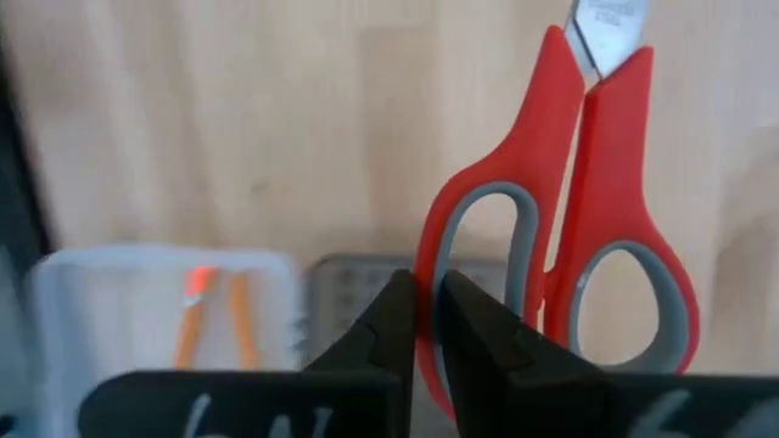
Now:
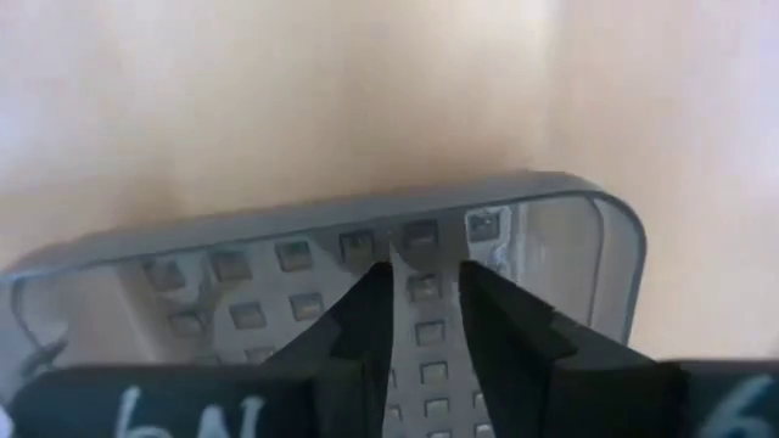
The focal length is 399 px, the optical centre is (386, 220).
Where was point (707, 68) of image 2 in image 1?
[653, 169]
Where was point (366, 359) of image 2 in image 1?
on the gripper
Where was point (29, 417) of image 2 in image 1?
on the gripper
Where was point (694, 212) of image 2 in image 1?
[657, 228]
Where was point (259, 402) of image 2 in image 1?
on the gripper
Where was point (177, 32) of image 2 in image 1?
[472, 150]
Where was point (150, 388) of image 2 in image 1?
on the gripper
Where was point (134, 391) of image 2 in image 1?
on the gripper
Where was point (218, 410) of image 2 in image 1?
on the gripper
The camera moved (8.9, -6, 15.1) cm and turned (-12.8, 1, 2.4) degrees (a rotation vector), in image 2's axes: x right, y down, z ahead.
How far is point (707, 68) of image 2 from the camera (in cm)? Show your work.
Match in image 1: (653, 169)
Lens distortion: small
With the camera's turn undone = (653, 169) rotated by (12.8, -1, -2.4) degrees = (654, 63)
Shift in x = 654 - 707 = -53 px
Pixels from centre = 654 - 386 = 268 px
Depth = (focal length * move right - pixels from centre * move ahead) / shift = (399 * 8.9 - 268 * 15.1) / (-53) = (3551.1 - 4046.8) / (-53) = -495.7 / (-53) = 9.4 cm
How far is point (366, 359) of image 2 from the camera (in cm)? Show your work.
Match in image 1: it moves with the camera, so can't triangulate
Estimated depth ≈ 7.1 cm
